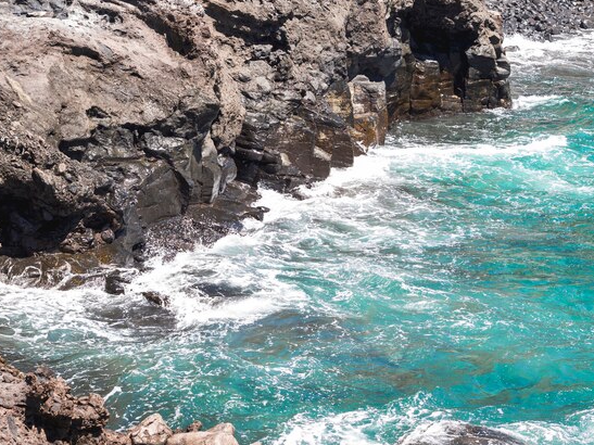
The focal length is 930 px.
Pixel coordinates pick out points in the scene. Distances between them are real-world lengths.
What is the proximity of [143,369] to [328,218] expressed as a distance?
7753 mm

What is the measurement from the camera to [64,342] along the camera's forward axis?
47.5 feet

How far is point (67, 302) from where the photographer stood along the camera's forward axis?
51.4 ft

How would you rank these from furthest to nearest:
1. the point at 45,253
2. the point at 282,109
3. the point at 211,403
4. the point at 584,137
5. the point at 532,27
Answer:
the point at 532,27 > the point at 584,137 > the point at 282,109 > the point at 45,253 > the point at 211,403

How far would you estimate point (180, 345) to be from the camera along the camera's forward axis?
48.6 ft

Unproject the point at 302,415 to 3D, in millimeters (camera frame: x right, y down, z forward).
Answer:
(76, 2706, 13053)

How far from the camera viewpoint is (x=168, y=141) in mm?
18603

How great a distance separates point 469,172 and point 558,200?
2688mm

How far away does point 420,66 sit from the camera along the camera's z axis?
97.6 ft

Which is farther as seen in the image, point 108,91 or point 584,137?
point 584,137

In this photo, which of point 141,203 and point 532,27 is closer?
point 141,203

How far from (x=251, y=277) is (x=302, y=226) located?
302cm

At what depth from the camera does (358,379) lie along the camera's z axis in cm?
1417

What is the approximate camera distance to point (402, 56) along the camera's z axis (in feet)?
95.3

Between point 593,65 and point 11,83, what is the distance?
27370mm

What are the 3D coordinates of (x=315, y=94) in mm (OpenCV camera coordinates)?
(471, -3259, 23733)

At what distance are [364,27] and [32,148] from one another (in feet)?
42.4

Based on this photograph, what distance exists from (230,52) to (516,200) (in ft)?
25.7

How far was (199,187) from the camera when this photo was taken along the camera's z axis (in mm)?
19531

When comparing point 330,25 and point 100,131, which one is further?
point 330,25

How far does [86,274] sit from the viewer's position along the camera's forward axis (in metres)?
16.4

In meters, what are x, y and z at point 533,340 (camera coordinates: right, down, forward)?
(4.01, 1.99, 15.76)

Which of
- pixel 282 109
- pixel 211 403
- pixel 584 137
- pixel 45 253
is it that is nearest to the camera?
pixel 211 403
